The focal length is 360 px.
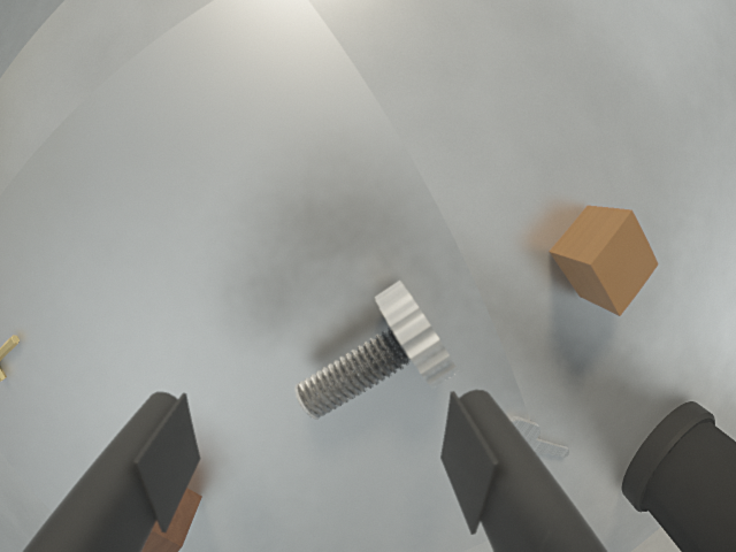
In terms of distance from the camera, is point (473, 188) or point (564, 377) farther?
point (564, 377)

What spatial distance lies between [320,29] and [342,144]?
0.048 m

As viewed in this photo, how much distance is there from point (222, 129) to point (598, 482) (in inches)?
11.71

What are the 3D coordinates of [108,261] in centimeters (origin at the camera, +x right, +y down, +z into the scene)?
(-11.1, -0.6, 12.8)

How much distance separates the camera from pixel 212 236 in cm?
13.1

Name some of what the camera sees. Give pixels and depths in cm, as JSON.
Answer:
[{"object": "cube", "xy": [605, 257], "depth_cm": 11.7}, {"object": "hex key", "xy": [1, 355], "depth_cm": 12.6}, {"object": "bolt", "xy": [380, 357], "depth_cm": 12.0}]

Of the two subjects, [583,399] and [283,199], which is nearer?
[283,199]

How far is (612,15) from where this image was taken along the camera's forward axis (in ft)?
0.406

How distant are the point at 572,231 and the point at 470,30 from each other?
9.4 cm

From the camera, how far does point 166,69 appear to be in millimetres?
114

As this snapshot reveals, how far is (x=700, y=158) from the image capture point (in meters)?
0.145

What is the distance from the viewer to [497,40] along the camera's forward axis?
0.124m

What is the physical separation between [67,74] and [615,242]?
0.243 metres

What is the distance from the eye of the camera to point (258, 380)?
0.478 feet

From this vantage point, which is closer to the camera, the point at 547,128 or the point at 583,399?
the point at 547,128

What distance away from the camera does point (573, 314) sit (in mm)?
154

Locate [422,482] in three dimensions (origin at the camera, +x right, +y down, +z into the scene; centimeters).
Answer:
(3.0, 10.6, 16.7)

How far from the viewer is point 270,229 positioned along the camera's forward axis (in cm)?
13.3
